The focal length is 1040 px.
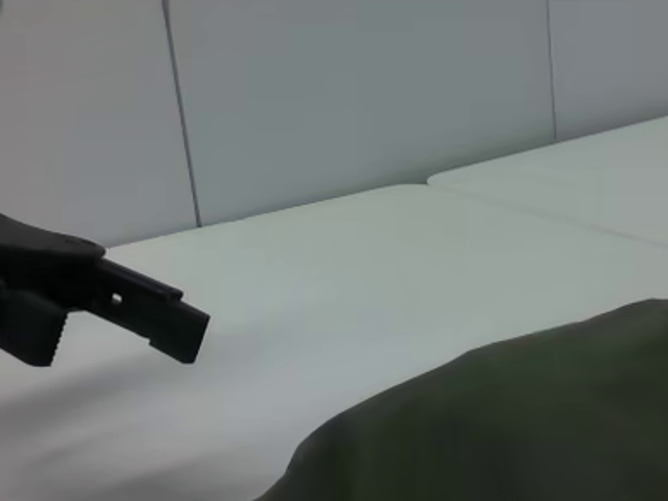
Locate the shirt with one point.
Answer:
[615, 472]

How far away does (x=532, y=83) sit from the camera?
1.001 m

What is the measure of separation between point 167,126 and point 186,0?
0.102 m

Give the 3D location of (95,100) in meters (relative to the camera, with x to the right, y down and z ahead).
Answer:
(-0.185, -0.117, 0.815)

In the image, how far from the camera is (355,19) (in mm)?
900

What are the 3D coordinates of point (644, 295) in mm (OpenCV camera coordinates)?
(176, 25, 590)

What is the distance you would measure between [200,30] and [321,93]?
0.400 feet

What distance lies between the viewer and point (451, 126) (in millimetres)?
971

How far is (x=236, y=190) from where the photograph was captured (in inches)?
34.92

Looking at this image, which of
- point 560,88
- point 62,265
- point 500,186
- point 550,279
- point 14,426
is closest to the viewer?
point 62,265

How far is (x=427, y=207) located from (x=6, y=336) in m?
0.503

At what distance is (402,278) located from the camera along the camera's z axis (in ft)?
2.216

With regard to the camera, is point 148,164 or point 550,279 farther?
point 148,164

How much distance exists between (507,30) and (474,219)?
0.266 m

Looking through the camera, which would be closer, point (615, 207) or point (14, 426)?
point (14, 426)

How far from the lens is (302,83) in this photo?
0.891 metres

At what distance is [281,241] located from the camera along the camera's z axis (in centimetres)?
80.2

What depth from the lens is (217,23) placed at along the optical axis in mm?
845
